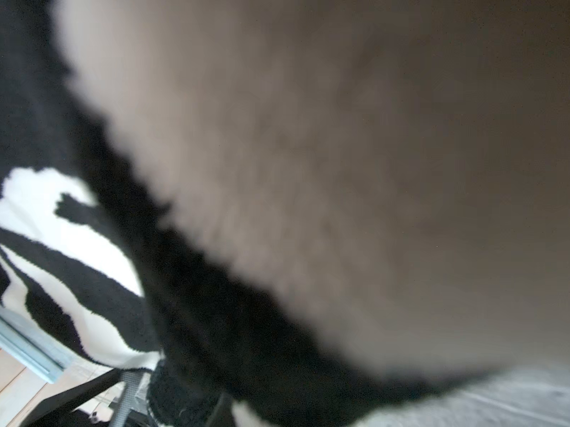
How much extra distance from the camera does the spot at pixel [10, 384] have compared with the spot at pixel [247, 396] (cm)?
43.7
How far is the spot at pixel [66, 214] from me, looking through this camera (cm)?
8.8
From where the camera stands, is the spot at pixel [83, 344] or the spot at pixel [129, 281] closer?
spot at pixel [129, 281]
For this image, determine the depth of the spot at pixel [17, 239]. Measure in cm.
11.8
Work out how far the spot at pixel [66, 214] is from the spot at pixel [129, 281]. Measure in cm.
3.4
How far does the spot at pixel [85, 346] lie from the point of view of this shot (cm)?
16.5
